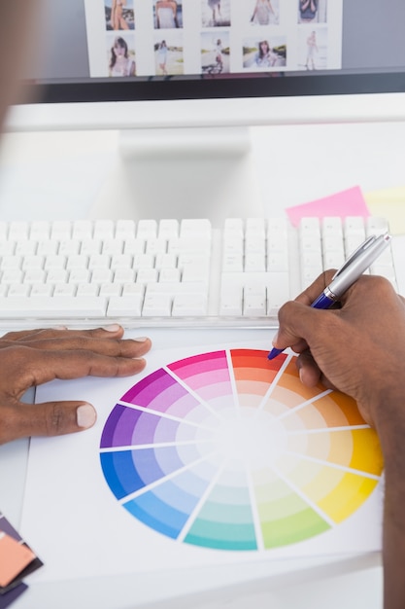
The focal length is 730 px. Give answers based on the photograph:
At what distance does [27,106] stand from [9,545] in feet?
1.63

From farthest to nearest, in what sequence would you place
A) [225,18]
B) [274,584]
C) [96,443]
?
[225,18] > [96,443] > [274,584]

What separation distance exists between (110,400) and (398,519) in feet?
0.81

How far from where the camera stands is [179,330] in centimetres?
68

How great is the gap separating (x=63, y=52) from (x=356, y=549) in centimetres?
56

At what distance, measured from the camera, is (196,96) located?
77 centimetres

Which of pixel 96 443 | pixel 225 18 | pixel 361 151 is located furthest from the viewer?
pixel 361 151

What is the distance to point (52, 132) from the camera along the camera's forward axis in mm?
970

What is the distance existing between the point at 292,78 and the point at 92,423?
0.41 m

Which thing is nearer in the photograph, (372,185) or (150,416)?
(150,416)

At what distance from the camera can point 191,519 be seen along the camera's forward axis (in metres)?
0.49

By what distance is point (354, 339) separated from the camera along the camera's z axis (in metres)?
0.58

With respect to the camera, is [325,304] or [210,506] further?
[325,304]

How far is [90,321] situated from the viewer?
2.23 ft

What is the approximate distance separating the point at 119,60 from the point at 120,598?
0.53 meters

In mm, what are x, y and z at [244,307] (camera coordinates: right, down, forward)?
(38, 3, 670)

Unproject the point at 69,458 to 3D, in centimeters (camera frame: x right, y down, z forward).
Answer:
(-10, 11, 54)

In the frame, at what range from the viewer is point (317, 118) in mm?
775

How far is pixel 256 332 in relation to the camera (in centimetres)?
67

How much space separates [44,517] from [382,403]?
0.83 ft

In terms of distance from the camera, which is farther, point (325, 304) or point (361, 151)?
point (361, 151)

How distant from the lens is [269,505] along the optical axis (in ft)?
1.62

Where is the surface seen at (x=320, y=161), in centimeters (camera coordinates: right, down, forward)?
(14, -17, 89)
